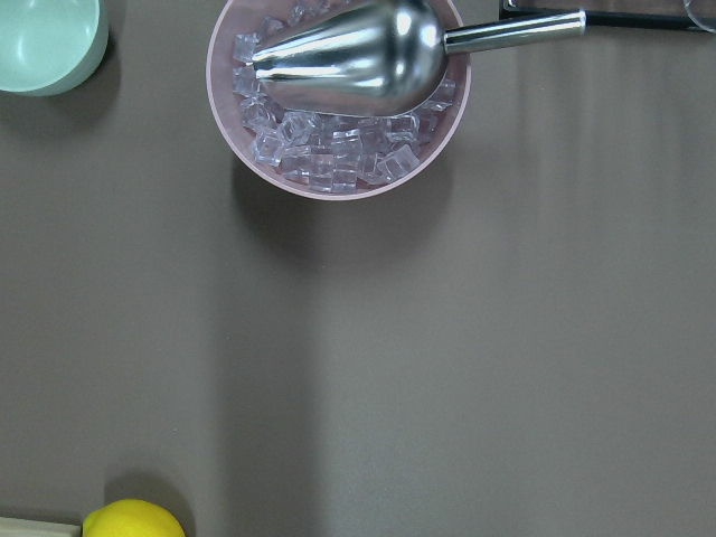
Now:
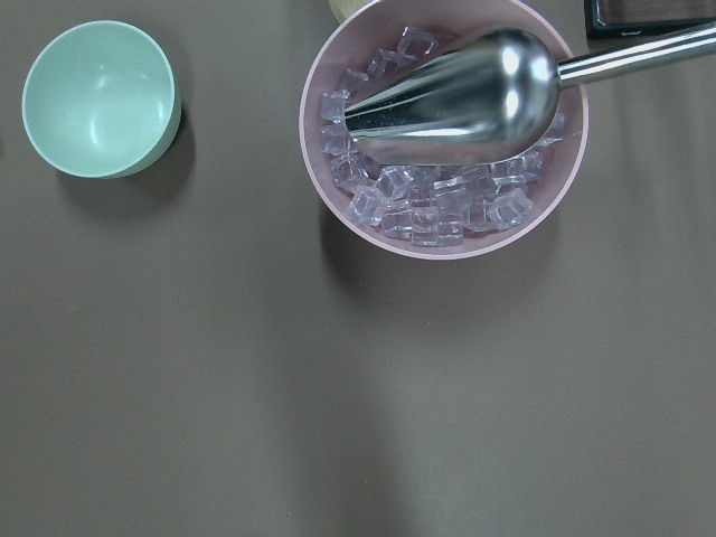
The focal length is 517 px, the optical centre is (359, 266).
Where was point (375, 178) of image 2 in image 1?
[279, 122]
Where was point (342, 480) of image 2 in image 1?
[229, 402]
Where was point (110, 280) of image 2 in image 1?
[25, 196]
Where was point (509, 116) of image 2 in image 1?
[398, 74]
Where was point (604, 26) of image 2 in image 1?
[514, 8]
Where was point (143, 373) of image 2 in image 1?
[50, 288]
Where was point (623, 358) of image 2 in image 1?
[494, 314]
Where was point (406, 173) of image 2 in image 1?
[309, 121]
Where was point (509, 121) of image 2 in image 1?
[398, 78]
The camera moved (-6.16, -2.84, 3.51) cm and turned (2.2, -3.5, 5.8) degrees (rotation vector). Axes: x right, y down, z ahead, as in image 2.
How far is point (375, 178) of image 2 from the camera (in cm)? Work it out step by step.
In image 1: (279, 122)
Lens distortion: small
Without the rotation = (279, 122) rotated by (-2.2, 3.5, -5.8) degrees = (299, 151)
Disparity in x = 299 - 375 = -76 px
Pixels from centre = 299 - 359 = -60 px
Depth = (focal length · move right - pixels from centre · move ahead) / disparity = (517 · (-6.16) - (-60) · 3.51) / (-76) = (-3184.72 - (-210.6)) / (-76) = -2974.12 / (-76) = 39.1 cm
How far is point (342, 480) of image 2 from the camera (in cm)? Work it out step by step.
In image 1: (229, 402)
Lens distortion: small
Without the rotation = (229, 402) rotated by (-2.2, 3.5, -5.8) degrees = (276, 432)
Disparity in x = 276 - 342 = -66 px
Pixels from centre = 276 - 359 = -83 px
Depth = (focal length · move right - pixels from centre · move ahead) / disparity = (517 · (-6.16) - (-83) · 3.51) / (-66) = (-3184.72 - (-291.33)) / (-66) = -2893.39 / (-66) = 43.8 cm
